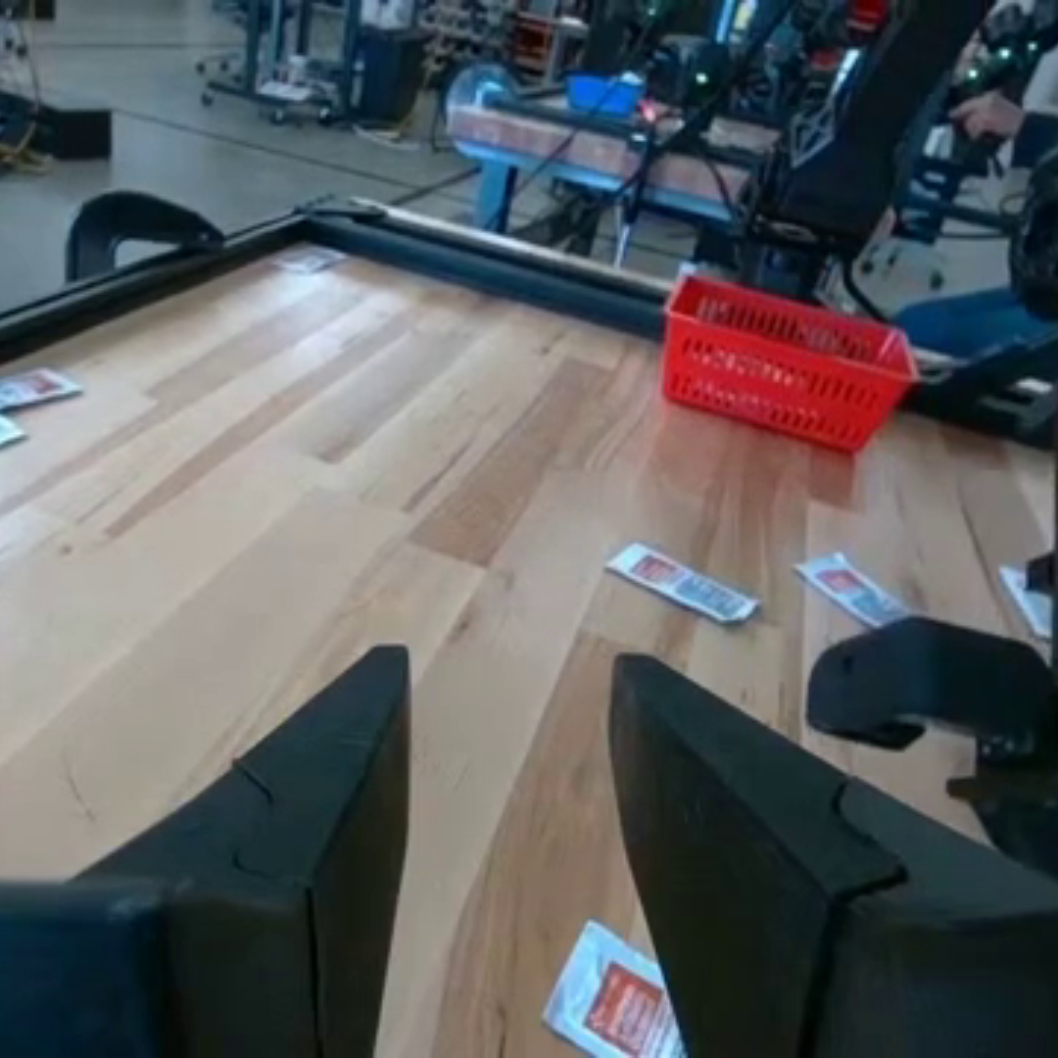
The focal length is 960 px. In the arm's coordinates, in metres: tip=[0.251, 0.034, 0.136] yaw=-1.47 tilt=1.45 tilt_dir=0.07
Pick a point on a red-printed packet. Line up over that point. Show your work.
Red-printed packet: at (606, 1009)
Spot straight below the gripper: below the picture
Error right in the picture ≈ 0.059 m
Error up in the picture ≈ 0.069 m
Picture right, in the arm's axes = (cos(yaw), sin(yaw)) = (cos(-1.47), sin(-1.47)) = (0.101, -0.995)
Picture up, in the arm's axes = (-sin(yaw), cos(yaw)) = (0.995, 0.101)
Move = error right * picture right + error up * picture up = 0.059 * (0.101, -0.995) + 0.069 * (0.995, 0.101) = (0.075, -0.052) m
Target = tip + move = (0.251, 0.034) + (0.075, -0.052) = (0.326, -0.018) m
Distance to move = sqrt(0.075^2 + (-0.052)^2) = 0.091 m
Lined up before the move (within 0.02 m)? 0.091 >= 0.02, so no
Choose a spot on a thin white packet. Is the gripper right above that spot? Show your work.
Thin white packet: at (642, 562)
Spot straight below the gripper: below the picture
Error right in the picture ≈ 0.105 m
Error up in the picture ≈ 0.290 m
Picture right, in the arm's axes = (cos(yaw), sin(yaw)) = (cos(-1.47), sin(-1.47)) = (0.101, -0.995)
Picture up, in the arm's axes = (-sin(yaw), cos(yaw)) = (0.995, 0.101)
Move = error right * picture right + error up * picture up = 0.105 * (0.101, -0.995) + 0.290 * (0.995, 0.101) = (0.299, -0.075) m
Target = tip + move = (0.251, 0.034) + (0.299, -0.075) = (0.550, -0.041) m
Distance to move = sqrt(0.299^2 + (-0.075)^2) = 0.308 m
Lined up (within 0.02 m)? 0.308 >= 0.02, so no
